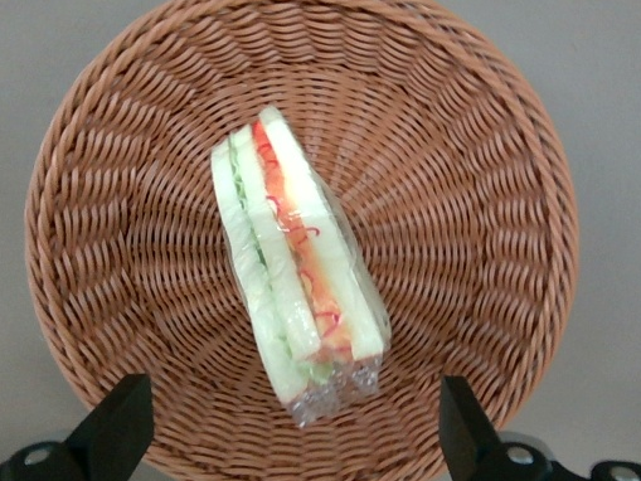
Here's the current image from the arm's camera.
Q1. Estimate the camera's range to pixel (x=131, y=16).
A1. approximately 29 centimeters

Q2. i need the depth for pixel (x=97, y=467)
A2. approximately 12 centimeters

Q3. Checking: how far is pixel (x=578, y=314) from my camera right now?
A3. approximately 32 centimeters

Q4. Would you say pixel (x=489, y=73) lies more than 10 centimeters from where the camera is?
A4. yep

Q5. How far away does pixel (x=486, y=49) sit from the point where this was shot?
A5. approximately 23 centimeters

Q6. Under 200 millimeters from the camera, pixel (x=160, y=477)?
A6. nope

